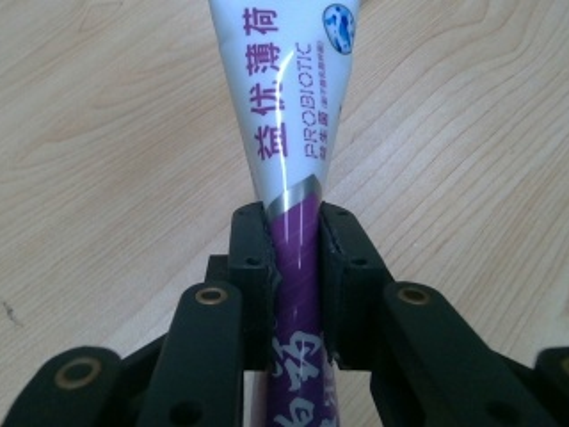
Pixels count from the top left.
Q: Where in the image do you see a white tube, and how far from the camera (in centimetres)?
A: x=287, y=98, 9 cm
